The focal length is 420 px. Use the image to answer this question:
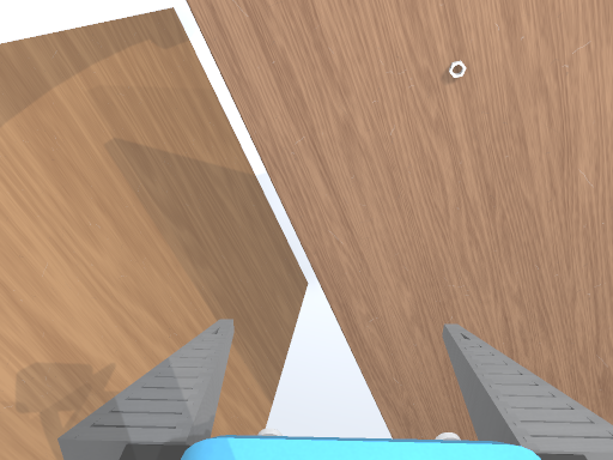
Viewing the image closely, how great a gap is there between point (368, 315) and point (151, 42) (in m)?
0.72

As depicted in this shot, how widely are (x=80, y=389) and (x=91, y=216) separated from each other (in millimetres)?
236

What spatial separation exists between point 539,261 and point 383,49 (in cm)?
22.2

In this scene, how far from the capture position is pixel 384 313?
0.43m

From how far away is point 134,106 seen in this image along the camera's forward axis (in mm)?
746

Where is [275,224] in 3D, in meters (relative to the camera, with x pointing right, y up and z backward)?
(-0.086, 0.015, -1.180)

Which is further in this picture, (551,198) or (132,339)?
(132,339)

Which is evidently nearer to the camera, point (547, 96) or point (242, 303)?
point (547, 96)

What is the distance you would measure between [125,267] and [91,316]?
3.77 inches

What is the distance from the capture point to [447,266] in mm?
381

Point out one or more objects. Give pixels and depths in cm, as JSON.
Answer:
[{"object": "nut", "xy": [454, 65], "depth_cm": 28.7}]

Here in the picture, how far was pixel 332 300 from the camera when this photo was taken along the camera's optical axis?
430mm

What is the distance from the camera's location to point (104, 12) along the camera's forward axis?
97.7 centimetres

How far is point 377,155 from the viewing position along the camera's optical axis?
33.8 cm

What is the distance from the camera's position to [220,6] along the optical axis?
0.30 meters

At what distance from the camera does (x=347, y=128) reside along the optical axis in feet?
1.08

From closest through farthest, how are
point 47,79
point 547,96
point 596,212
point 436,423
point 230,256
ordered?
1. point 547,96
2. point 596,212
3. point 436,423
4. point 47,79
5. point 230,256

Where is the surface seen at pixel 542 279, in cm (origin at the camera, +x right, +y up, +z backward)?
(20.8, -4.4, -37.0)
